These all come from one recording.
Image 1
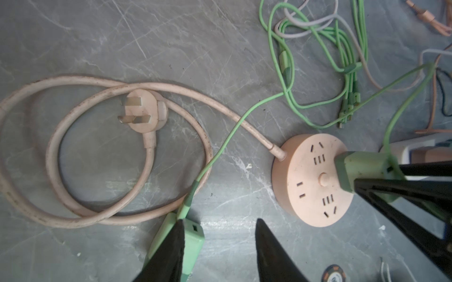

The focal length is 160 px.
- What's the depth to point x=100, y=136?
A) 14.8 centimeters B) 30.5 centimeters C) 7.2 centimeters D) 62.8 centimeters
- A
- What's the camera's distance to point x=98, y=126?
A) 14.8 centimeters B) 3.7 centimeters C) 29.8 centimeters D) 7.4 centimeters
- A
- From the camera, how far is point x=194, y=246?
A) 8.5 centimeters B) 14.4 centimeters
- B
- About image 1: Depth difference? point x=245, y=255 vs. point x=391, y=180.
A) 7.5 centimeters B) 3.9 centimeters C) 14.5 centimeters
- B
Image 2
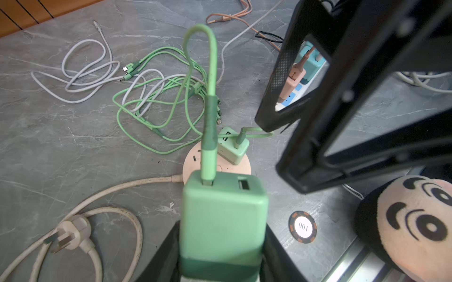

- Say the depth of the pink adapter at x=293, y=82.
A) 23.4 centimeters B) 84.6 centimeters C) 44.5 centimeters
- A
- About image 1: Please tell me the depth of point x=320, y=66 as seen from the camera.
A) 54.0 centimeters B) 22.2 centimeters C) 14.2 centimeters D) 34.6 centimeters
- B
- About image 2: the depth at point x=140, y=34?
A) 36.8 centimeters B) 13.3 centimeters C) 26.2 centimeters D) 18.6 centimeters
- A
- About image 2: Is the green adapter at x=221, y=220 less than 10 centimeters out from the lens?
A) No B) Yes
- B
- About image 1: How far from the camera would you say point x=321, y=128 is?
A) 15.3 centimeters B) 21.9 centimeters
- B
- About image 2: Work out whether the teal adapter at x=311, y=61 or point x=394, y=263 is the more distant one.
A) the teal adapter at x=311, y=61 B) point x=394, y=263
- A
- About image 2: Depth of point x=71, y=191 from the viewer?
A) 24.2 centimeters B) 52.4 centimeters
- A
